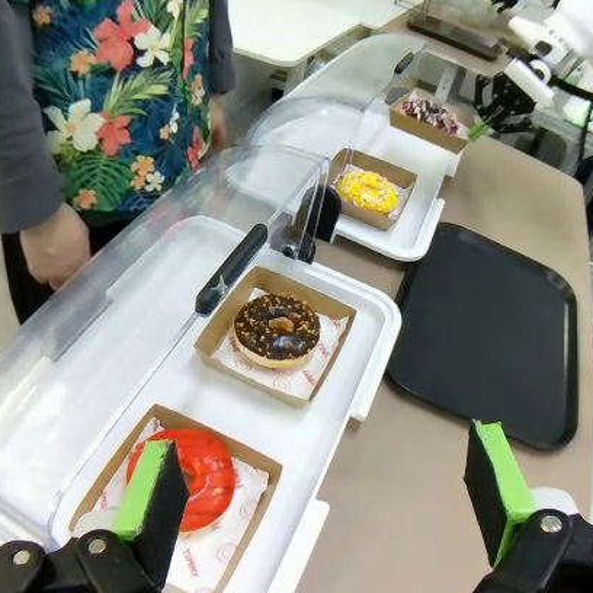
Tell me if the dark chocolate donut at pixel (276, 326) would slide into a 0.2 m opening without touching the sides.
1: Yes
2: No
1
